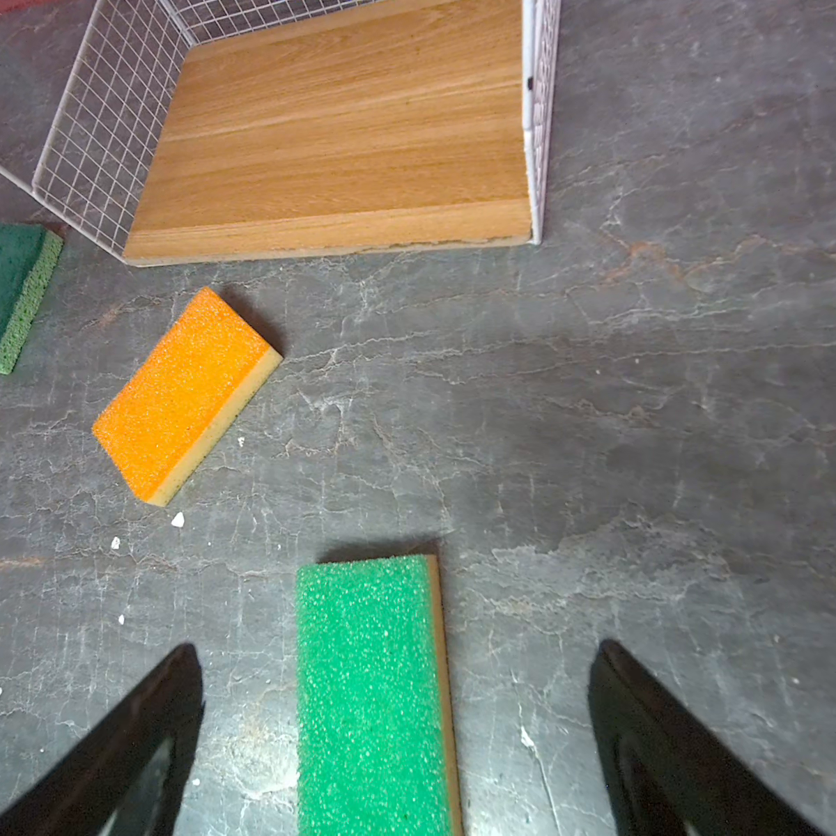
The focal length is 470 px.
Gust hitting the orange floor sponge at <171, 413> on its outward-facing side: would it move left or right in the photo? Answer: Right
Sweeping your eyes across from the left edge, would the orange floor sponge at <171, 413> be seen before or after the midpoint? Answer: Before
